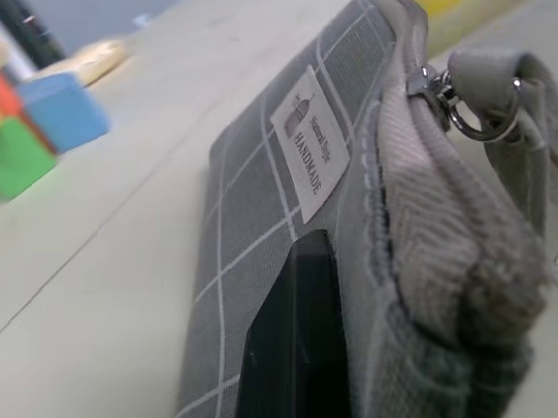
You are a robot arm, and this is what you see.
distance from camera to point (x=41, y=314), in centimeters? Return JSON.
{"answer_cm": 20.9}
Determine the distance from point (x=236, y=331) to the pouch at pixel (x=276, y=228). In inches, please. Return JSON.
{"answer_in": 1.3}
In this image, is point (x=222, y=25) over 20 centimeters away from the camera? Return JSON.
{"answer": true}
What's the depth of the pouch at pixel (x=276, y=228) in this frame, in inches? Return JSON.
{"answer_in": 5.2}
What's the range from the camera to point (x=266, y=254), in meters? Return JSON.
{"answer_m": 0.130}
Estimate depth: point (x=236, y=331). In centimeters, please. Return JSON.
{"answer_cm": 12.5}
